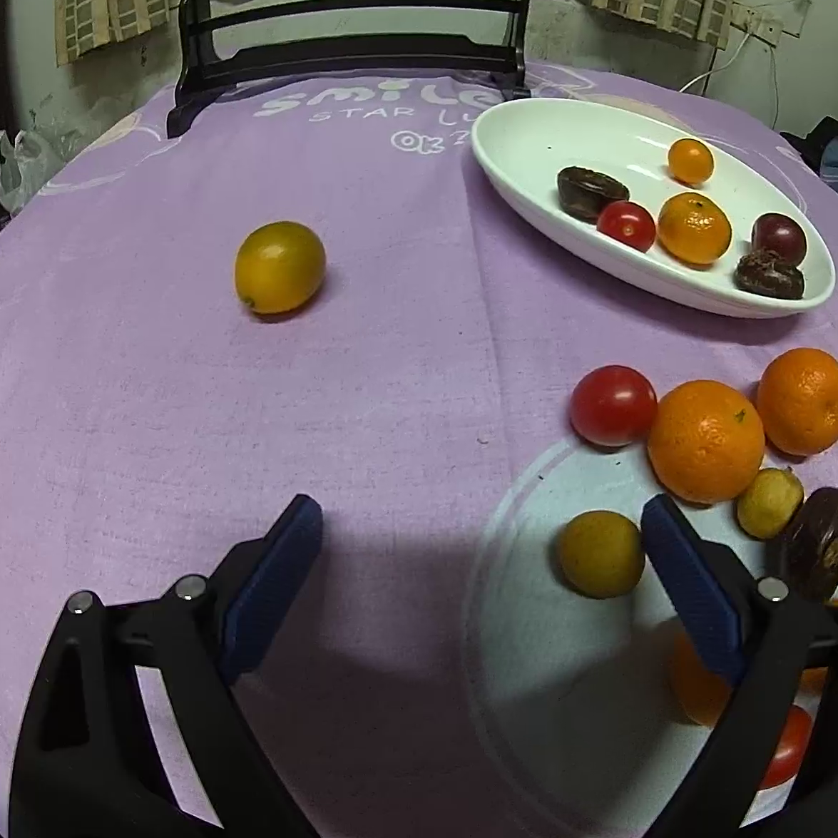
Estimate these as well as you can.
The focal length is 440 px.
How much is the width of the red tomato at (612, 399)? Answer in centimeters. Something like 2.9 centimeters.
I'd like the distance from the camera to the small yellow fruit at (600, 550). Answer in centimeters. That's 10.9 centimeters.
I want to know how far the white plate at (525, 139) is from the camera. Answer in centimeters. Roughly 28.2 centimeters from the viewpoint.
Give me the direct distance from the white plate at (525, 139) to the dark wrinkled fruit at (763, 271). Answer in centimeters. Somewhere around 18.6 centimeters.
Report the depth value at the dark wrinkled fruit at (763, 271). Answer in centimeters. 19.7 centimeters.
